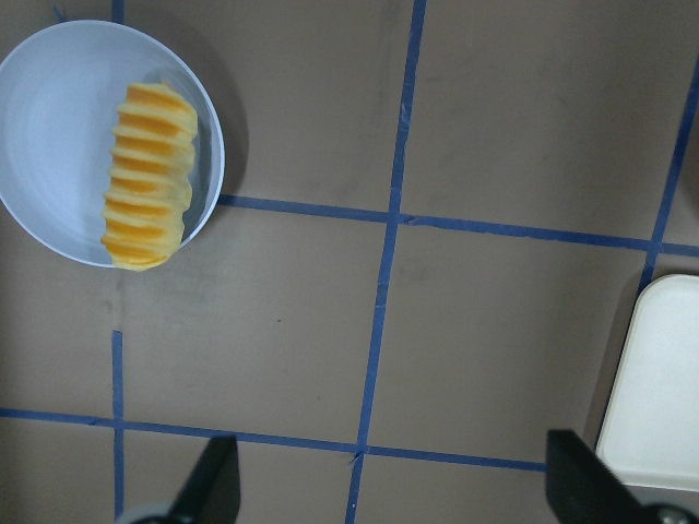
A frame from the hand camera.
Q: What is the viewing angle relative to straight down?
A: 16 deg
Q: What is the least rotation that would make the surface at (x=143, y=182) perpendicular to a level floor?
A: 81 deg
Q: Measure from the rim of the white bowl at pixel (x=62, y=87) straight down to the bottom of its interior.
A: 2.6 cm
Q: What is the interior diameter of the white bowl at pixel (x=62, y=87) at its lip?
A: 19.3 cm
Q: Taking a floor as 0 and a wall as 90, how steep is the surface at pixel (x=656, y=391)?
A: 1 deg
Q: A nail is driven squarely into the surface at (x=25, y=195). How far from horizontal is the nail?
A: 46 deg
